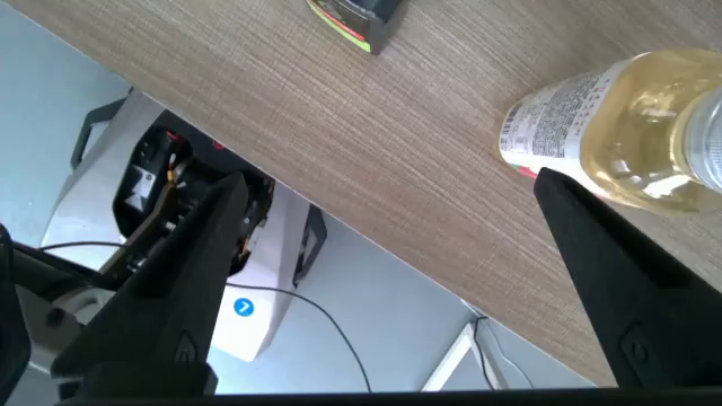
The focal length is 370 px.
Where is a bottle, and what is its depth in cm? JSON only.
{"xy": [617, 128], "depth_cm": 14.6}
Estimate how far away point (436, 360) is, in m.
1.193
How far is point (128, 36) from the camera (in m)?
0.270
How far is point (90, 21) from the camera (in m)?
0.268
